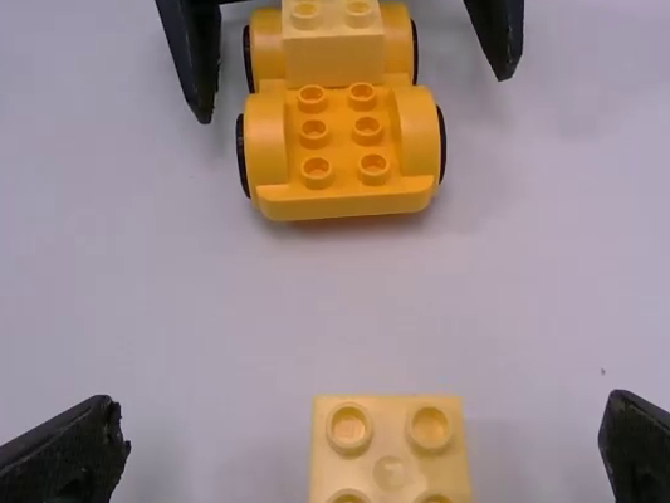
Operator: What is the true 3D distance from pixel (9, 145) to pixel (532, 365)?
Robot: about 19.0cm
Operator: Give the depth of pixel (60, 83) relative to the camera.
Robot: about 20.0cm
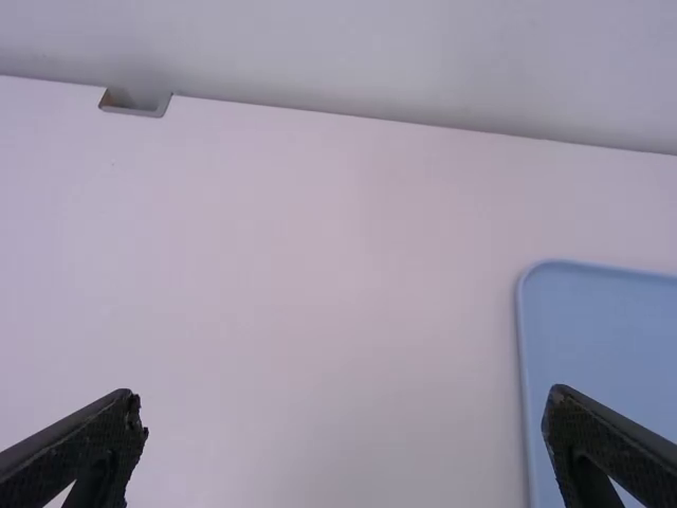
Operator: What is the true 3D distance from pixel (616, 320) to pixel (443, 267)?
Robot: about 13.8cm
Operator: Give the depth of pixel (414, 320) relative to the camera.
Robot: about 31.4cm
